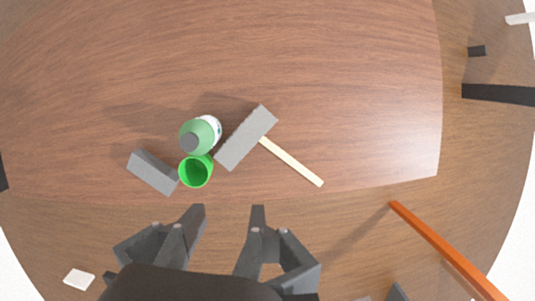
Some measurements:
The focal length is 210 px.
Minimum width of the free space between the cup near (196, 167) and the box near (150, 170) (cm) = 3.3
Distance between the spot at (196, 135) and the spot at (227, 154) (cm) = 8.7
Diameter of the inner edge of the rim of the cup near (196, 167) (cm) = 5.8
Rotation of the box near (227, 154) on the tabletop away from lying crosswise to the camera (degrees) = 47
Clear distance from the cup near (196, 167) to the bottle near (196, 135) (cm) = 0.8
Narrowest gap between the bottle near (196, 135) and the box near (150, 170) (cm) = 9.1
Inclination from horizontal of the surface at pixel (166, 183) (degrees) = 1
